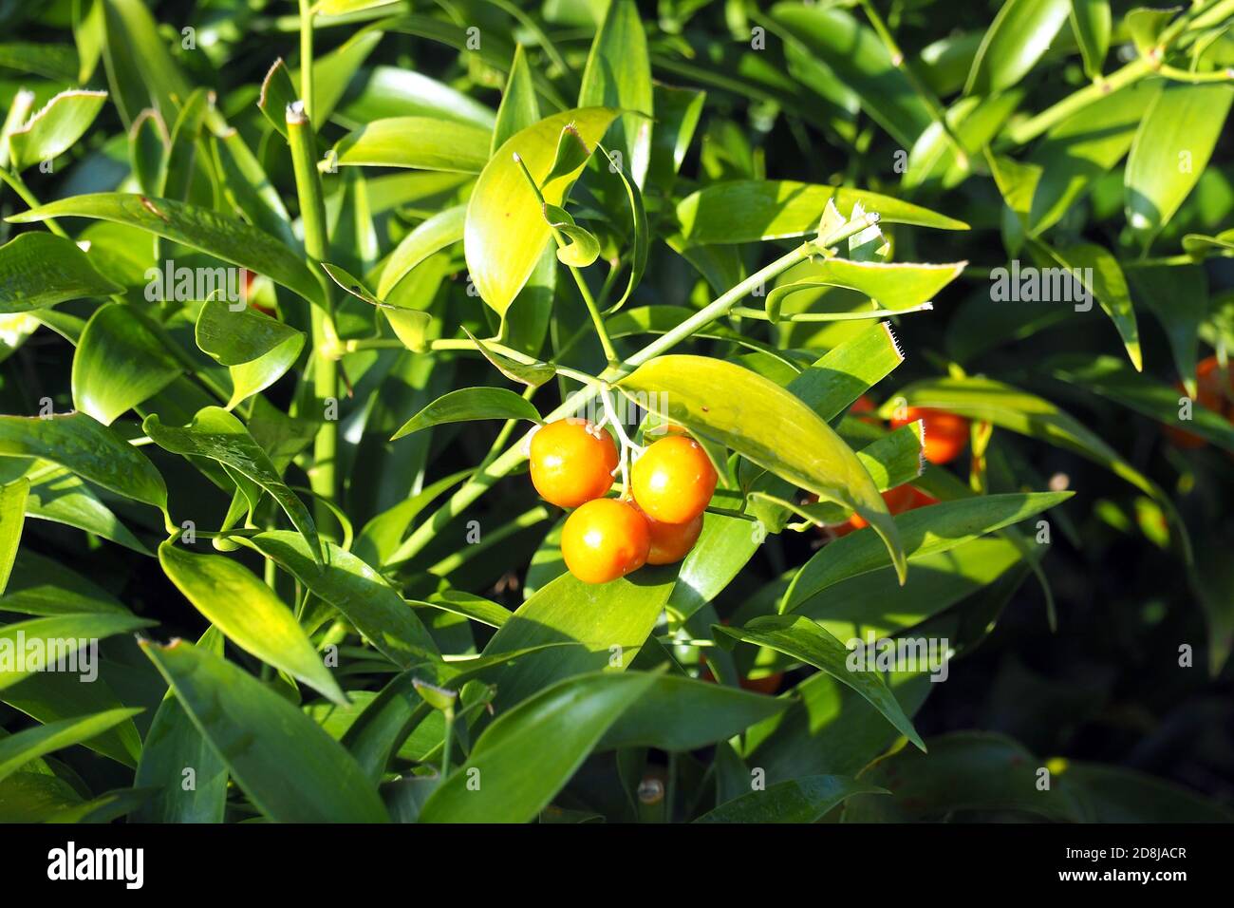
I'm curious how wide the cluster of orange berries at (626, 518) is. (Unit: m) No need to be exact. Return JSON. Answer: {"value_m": 0.02}
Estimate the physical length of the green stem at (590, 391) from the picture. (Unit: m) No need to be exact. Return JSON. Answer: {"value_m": 0.07}
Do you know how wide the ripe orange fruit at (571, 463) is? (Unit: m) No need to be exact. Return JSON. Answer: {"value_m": 0.01}
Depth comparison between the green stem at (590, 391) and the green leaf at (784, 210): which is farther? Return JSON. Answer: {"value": "green leaf"}
